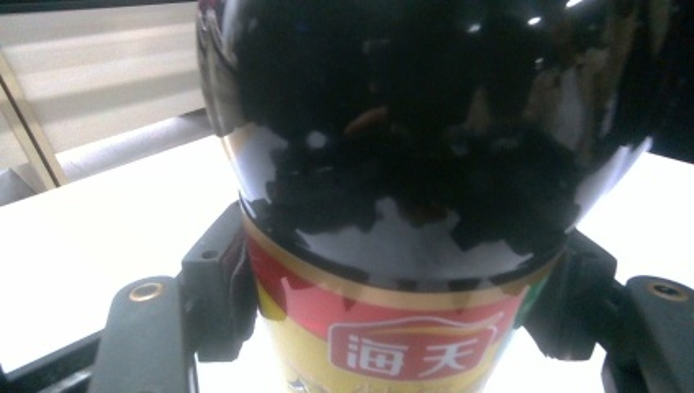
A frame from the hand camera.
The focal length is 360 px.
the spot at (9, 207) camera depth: 0.288 m
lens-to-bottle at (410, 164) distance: 0.043 m
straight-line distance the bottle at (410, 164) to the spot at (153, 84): 1.468 m
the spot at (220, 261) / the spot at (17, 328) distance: 0.190 m
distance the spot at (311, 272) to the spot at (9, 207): 0.354 m
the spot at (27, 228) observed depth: 0.269 m
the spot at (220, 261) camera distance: 0.072 m
